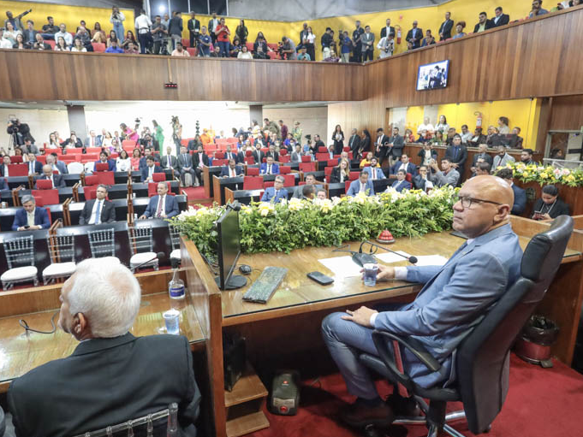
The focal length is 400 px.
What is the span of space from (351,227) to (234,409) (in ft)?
4.91

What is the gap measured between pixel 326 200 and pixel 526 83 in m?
7.63

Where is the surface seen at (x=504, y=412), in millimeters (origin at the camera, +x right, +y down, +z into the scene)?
(1263, 1156, 2408)

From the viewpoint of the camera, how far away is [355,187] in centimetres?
720

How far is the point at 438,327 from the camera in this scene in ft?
5.73

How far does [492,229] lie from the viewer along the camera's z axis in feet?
6.10

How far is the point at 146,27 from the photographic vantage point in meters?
11.6

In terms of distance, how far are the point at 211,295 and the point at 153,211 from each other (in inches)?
179

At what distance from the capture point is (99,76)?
10.4 metres

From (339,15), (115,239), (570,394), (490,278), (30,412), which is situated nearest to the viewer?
(30,412)

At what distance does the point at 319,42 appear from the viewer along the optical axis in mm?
16152

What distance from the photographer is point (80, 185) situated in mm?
8190

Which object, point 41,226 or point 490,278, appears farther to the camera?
point 41,226

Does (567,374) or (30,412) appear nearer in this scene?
(30,412)

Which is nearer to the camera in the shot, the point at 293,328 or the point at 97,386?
the point at 97,386

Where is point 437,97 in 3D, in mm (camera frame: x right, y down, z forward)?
(3871, -3221, 10847)

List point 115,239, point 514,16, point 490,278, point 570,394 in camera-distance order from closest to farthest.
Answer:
point 490,278, point 570,394, point 115,239, point 514,16

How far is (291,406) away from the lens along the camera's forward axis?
95.1 inches

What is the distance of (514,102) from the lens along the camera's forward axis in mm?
10733

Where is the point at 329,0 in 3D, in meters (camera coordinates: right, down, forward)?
(1.50, -8.86, 16.38)

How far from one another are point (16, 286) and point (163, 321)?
344cm

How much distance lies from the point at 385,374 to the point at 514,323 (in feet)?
2.05

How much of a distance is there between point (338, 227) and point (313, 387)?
1144 mm
